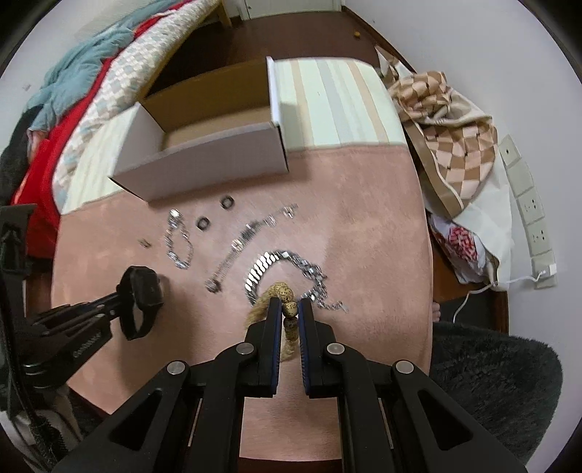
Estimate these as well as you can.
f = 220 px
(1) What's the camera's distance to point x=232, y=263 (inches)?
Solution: 8.0
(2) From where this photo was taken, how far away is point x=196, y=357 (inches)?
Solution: 7.3
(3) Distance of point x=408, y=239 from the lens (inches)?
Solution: 7.5
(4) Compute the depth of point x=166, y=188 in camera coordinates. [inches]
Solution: 8.5
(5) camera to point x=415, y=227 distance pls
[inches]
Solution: 7.5
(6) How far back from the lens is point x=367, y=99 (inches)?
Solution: 9.1
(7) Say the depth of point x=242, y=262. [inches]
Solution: 8.0
